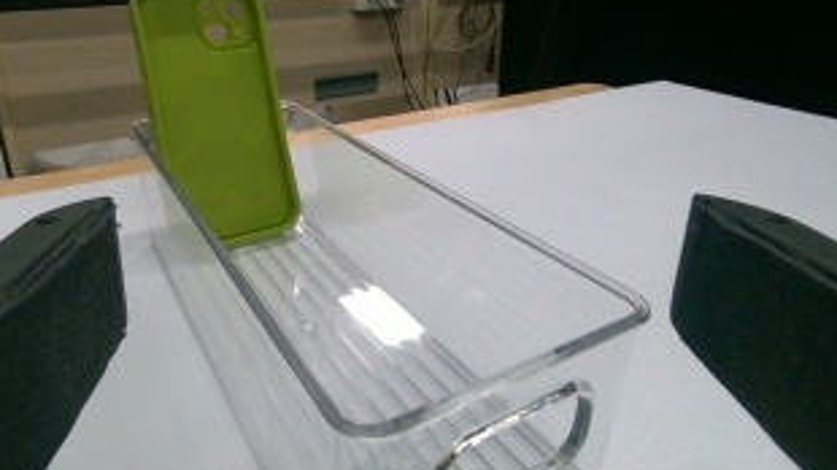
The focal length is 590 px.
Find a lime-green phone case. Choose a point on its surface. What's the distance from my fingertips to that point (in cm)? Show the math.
Where the fingertips would meet: at (383, 221), depth ≈ 11.4 cm
Lime-green phone case: at (198, 17), depth ≈ 34.1 cm
Ahead = object depth − fingertip depth = 34.1 − 11.4 = 22.7 cm
Right of the fingertips ≈ -8.8 cm
Down from the fingertips ≈ -10.4 cm
Straight-line distance = √(ahead² + right² + down²) = √(22.7² + (-8.8)² + (-10.4)²) = 26.5 cm
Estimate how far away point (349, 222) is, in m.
0.318
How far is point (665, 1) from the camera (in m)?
1.450
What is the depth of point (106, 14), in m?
1.373
